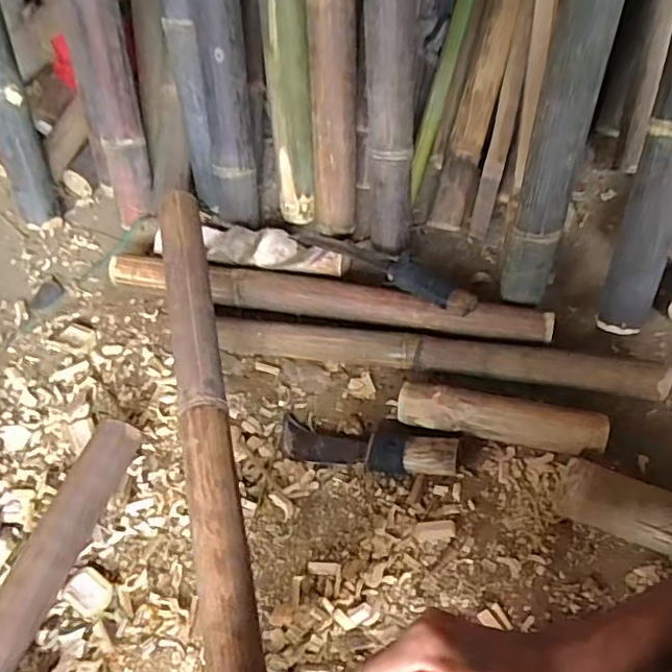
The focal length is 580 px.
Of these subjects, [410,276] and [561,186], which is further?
[410,276]

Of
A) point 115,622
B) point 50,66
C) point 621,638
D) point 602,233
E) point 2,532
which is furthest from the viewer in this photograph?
point 50,66

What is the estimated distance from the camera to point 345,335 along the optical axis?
0.780 m

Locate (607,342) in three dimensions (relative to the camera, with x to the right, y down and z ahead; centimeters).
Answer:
(37.4, 1.6, 78.7)

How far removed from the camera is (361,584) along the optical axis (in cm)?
60.3

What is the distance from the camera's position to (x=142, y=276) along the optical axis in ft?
2.934

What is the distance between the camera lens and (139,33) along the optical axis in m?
1.081

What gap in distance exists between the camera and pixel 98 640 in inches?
23.73

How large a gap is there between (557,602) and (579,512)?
99 mm

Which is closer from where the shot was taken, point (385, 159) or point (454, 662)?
point (454, 662)

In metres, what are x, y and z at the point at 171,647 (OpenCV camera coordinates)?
(-0.178, 0.341, 0.591)

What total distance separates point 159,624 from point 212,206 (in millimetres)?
664

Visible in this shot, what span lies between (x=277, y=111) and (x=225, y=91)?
7.4cm

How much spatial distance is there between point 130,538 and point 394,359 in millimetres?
396

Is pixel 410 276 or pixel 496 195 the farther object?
pixel 496 195

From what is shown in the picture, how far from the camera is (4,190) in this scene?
116.4 centimetres

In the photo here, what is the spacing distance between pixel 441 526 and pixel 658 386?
1.038 ft

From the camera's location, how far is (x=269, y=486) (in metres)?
0.699

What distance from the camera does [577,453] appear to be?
64.3 centimetres

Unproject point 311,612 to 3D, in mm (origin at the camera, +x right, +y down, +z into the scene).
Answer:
(-26, 304, 591)

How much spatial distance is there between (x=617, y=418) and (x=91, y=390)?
704mm

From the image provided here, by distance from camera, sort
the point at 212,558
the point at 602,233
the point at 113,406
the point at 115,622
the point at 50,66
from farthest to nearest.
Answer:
the point at 50,66
the point at 602,233
the point at 113,406
the point at 115,622
the point at 212,558

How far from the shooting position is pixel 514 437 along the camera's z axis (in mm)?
669
